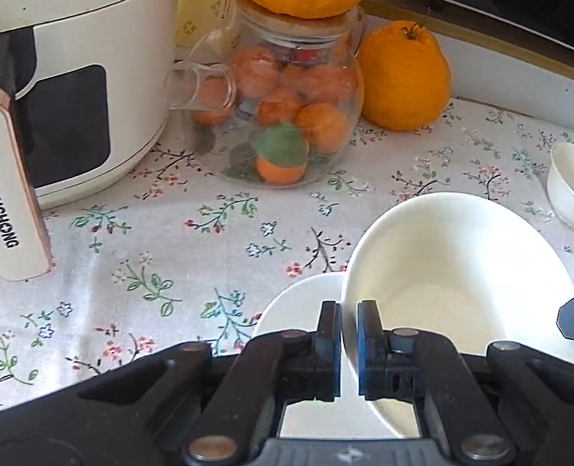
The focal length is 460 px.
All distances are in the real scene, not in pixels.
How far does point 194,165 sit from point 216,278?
0.320 ft

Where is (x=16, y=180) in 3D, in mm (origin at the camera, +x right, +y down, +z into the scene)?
(-120, -21, 176)

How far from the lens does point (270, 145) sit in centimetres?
30.9

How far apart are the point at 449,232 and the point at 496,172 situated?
275 millimetres

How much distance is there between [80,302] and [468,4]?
16.04 inches

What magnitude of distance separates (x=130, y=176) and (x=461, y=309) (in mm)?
240

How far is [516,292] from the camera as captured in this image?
7.37 inches

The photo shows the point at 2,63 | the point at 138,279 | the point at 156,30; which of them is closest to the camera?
the point at 2,63

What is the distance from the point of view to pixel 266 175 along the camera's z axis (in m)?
0.324

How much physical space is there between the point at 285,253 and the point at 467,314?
0.141m

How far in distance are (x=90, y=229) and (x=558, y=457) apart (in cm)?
27.8

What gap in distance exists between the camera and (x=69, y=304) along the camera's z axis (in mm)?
249

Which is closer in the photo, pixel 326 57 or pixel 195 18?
pixel 326 57

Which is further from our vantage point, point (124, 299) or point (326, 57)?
point (326, 57)

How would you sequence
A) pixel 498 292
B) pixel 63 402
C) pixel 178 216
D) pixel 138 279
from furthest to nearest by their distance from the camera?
pixel 178 216 > pixel 138 279 > pixel 498 292 > pixel 63 402

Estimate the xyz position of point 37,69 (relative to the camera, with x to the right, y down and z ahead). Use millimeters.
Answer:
(-127, -78, 195)

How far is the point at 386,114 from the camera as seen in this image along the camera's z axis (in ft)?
1.271

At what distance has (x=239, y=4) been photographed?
260 millimetres

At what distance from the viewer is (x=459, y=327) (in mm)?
188

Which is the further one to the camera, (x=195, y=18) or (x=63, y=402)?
(x=195, y=18)

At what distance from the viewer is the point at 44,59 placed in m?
0.193

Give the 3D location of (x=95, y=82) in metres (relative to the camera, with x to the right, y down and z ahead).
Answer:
(-0.106, -0.079, 0.224)

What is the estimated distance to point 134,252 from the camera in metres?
0.278
